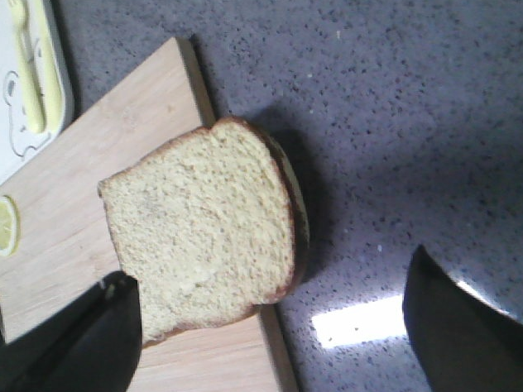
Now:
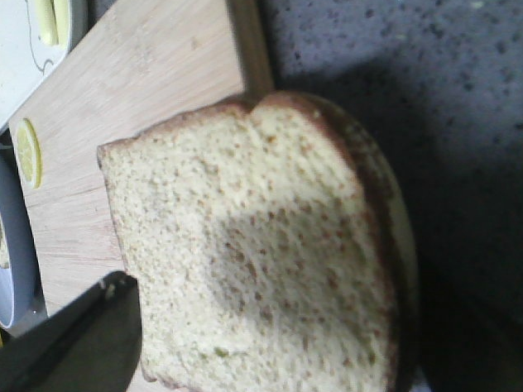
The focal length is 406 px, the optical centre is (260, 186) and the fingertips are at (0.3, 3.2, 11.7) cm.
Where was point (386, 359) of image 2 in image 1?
[289, 230]
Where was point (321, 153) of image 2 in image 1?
[248, 140]
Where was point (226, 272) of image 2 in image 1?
[201, 225]
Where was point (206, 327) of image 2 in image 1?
[189, 271]
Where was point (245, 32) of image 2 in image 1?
[201, 100]
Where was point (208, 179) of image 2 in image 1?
[187, 174]
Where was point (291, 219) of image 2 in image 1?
[237, 178]
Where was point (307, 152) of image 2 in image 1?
[242, 141]
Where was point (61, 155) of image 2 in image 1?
[45, 213]
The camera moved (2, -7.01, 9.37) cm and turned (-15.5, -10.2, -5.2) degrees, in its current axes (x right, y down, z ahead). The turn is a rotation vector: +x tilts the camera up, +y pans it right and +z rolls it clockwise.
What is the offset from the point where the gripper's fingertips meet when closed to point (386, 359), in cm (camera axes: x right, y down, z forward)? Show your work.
Same point in image 1: (289, 230)
Lens distortion: small
Without the rotation = (289, 230) rotated by (15.5, 10.2, 5.2) degrees = (365, 125)
Shift in y = 125 − 359 = -234 px
Pixels from centre = 125 − 186 = -61 px
Depth = (focal length × move down − pixels from centre × move ahead) ÷ shift = (406 × (-7.01) − (-61) × 9.37) ÷ (-234) = (-2846.06 − (-571.57)) ÷ (-234) = -2274.49 ÷ (-234) = 9.7 cm
Right of the camera = (x − centre x) × depth ÷ focal length = (386 − 260) × 9.7 ÷ 406 = 3.0 cm
Down from the camera = (y − centre y) × depth ÷ focal length = (359 − 186) × 9.7 ÷ 406 = 4.1 cm
From the fingertips = (right, down, depth) − fingertips = (3.0, 4.1, 9.7) − (0.3, 3.2, 11.7) = (2.7, 0.9, -2.0) cm
Between the fingers? maybe
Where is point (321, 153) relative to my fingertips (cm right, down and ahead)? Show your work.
Same point in image 1: (248, 140)
Lens distortion: small
Without the rotation = (248, 140) rotated by (15.5, 10.2, 5.2) degrees = (333, 23)
Shift in y = 23 − 153 = -130 px
Pixels from centre = 23 − 186 = -163 px
Depth = (focal length × move down − pixels from centre × move ahead) ÷ shift = (406 × (-7.01) − (-163) × 9.37) ÷ (-130) = (-2846.06 − (-1527.31)) ÷ (-130) = -1318.75 ÷ (-130) = 10.1 cm
Right of the camera = (x − centre x) × depth ÷ focal length = (321 − 260) × 10.1 ÷ 406 = 1.5 cm
Down from the camera = (y − centre y) × depth ÷ focal length = (153 − 186) × 10.1 ÷ 406 = -0.8 cm
From the fingertips = (right, down, depth) − fingertips = (1.5, -0.8, 10.1) − (0.3, 3.2, 11.7) = (1.2, -4.0, -1.6) cm
Between the fingers? no
